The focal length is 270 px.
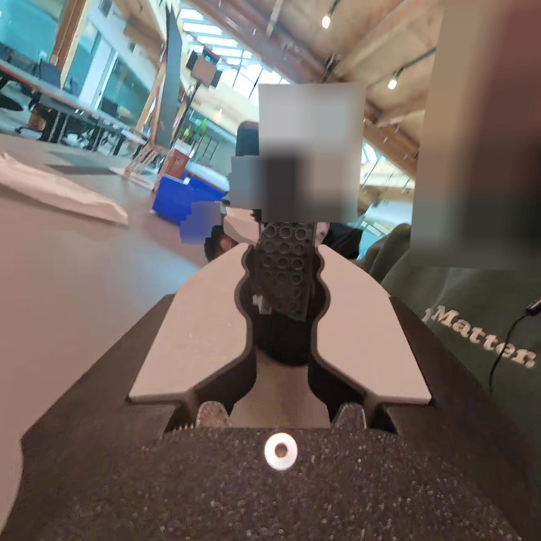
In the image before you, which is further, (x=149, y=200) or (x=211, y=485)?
(x=149, y=200)

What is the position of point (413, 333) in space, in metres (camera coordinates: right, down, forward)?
(0.043, 0.019, 0.077)

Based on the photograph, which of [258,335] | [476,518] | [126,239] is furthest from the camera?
[126,239]

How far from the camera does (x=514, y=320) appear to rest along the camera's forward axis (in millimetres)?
222

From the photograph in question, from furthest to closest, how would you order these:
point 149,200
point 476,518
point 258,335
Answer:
point 149,200 > point 258,335 > point 476,518

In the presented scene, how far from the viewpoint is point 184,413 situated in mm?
64

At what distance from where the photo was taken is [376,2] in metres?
3.009

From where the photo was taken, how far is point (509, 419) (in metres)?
0.187

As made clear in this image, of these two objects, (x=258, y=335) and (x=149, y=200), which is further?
(x=149, y=200)

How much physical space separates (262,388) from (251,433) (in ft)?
0.836

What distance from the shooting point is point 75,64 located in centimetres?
473.2

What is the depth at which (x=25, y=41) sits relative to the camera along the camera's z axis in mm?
4302

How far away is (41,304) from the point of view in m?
0.245

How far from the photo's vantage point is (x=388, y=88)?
424.6 cm

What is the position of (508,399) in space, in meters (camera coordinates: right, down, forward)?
(0.181, 0.098, 0.194)

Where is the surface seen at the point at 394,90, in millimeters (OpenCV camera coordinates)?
(2032, -2944, 4213)

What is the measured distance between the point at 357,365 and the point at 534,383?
221 millimetres

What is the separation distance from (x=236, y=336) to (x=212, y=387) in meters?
0.015

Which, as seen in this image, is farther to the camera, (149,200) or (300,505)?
(149,200)

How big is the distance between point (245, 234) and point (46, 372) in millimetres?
166

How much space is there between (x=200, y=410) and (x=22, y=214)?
449 mm

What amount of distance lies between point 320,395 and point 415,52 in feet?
15.532

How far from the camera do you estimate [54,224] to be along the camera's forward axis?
387 mm
